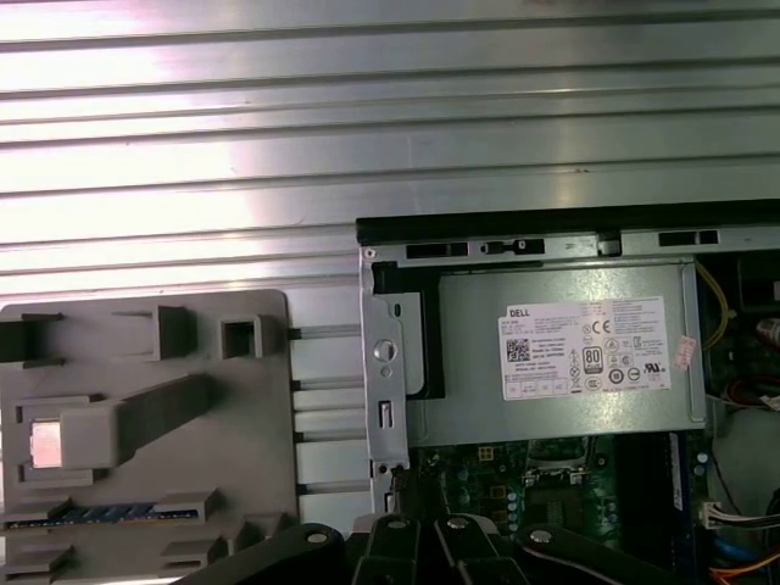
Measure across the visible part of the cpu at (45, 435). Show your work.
Real size ≈ 3.5 cm
Endpoints: (45, 418), (45, 467)
Size in the image = 467 - 418 = 49 px
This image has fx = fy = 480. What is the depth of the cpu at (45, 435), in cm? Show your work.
Distance from the camera = focal length * real size / size in the image = 480 * 3.5 / 49 = 34.3 cm
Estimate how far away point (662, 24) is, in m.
0.390
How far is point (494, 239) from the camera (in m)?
0.210
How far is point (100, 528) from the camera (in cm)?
35.8
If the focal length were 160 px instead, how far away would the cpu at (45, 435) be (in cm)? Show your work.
Distance from the camera = focal length * real size / size in the image = 160 * 3.5 / 49 = 11.4 cm
